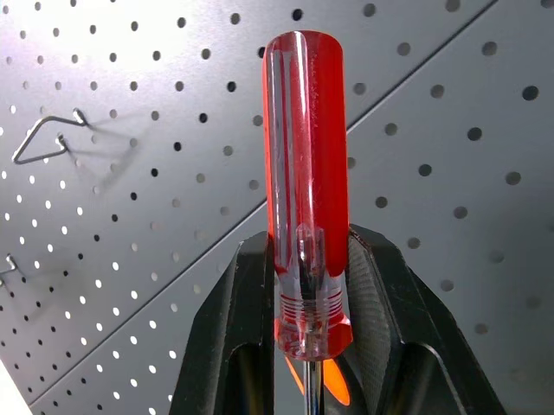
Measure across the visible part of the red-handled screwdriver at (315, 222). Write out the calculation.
True span ≈ 2.1 cm
Edges: (269, 224), (348, 221)
Span in pixels = √((348 - 269)² + (224 - 221)²) = 79 px
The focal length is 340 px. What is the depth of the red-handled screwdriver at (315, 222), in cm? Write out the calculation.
Depth = focal length × true span / span in pixels = 340 × 2.1 / 79 = 9.0 cm
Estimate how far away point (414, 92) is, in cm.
16.0
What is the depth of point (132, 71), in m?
0.213
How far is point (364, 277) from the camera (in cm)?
7.7
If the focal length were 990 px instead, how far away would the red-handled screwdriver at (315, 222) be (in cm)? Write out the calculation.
Depth = focal length × true span / span in pixels = 990 × 2.1 / 79 = 26.3 cm
